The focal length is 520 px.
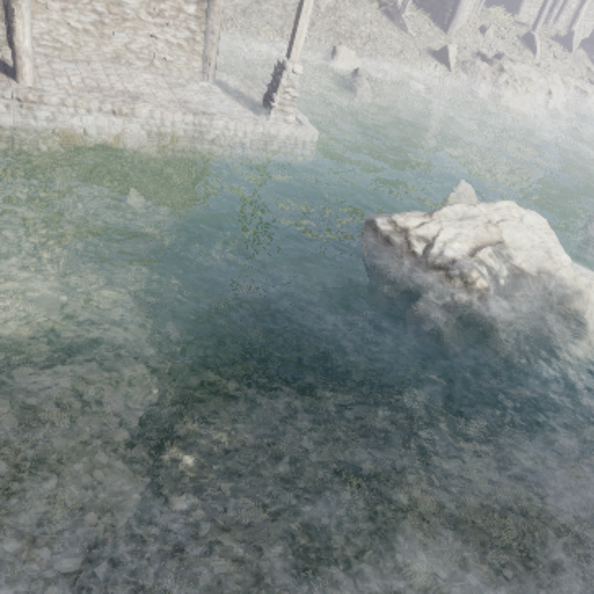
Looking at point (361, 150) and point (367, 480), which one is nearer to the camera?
point (367, 480)

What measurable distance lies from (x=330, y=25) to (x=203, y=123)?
12356mm

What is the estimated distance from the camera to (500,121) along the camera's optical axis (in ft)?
76.7

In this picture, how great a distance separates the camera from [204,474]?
7.34m

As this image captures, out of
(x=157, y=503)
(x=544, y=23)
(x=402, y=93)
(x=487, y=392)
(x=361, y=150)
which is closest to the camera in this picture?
(x=157, y=503)

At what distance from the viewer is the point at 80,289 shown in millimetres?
9917

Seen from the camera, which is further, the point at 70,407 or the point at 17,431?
the point at 70,407

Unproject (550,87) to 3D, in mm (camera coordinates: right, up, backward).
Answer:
(12568, 10152, -26549)

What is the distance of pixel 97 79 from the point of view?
1444cm

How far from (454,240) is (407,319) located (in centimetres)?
219

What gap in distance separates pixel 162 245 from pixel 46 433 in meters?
5.15

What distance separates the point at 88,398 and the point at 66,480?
146cm

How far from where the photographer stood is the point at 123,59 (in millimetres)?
15663

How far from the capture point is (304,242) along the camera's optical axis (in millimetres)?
13120

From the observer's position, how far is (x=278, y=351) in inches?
388

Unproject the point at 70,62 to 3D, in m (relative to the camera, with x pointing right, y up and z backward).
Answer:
(-5.84, 5.97, -14.73)

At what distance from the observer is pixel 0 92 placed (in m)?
12.2

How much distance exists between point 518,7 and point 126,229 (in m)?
30.6

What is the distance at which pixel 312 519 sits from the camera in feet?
23.2

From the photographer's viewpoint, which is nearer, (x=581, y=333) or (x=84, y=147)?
(x=581, y=333)

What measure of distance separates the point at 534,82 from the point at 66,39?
65.8 ft

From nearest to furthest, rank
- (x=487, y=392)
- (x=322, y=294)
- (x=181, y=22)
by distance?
1. (x=487, y=392)
2. (x=322, y=294)
3. (x=181, y=22)

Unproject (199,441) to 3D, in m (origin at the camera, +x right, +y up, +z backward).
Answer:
(-1.46, -2.22, -7.80)
